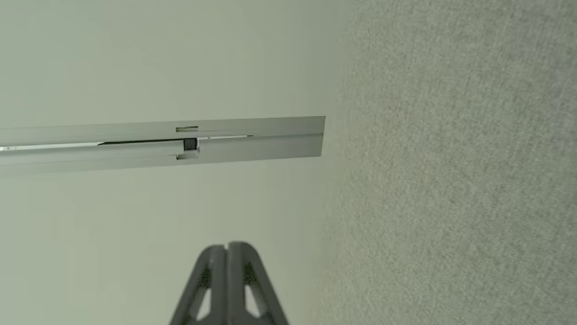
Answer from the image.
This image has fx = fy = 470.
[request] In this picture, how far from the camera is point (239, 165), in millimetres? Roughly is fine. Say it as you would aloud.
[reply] Seven hundred ninety-four millimetres.
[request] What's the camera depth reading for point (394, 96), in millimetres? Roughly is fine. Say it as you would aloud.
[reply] Two hundred eighty-one millimetres.
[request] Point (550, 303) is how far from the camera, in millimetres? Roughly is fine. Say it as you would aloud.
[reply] One hundred seventy-one millimetres.
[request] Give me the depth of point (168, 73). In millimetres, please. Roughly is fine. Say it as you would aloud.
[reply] Six hundred ninety-seven millimetres.
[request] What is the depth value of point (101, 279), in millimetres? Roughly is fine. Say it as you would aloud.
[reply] Eight hundred forty-nine millimetres.
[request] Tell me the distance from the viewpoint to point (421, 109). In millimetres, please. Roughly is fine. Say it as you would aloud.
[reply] Two hundred fifty-three millimetres.
